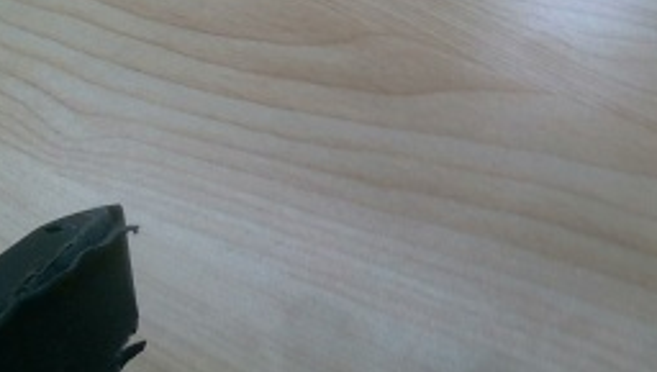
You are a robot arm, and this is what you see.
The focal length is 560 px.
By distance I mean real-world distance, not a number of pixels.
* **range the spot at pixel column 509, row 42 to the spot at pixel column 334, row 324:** 10.5 centimetres
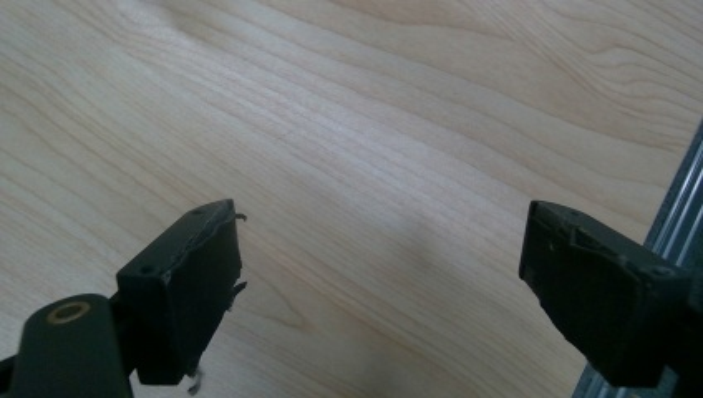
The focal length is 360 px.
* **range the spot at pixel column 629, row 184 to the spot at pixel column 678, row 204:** 2.7 centimetres
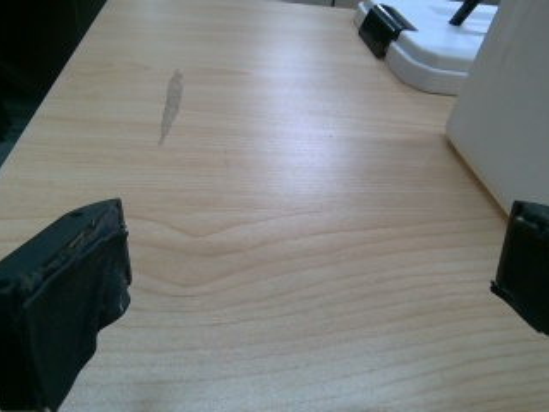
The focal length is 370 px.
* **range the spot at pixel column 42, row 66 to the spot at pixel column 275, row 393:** 108.1 centimetres
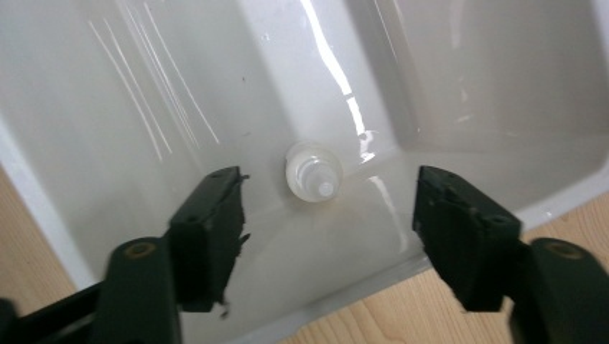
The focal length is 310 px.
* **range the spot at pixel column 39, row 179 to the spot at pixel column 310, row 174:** 11.2 centimetres
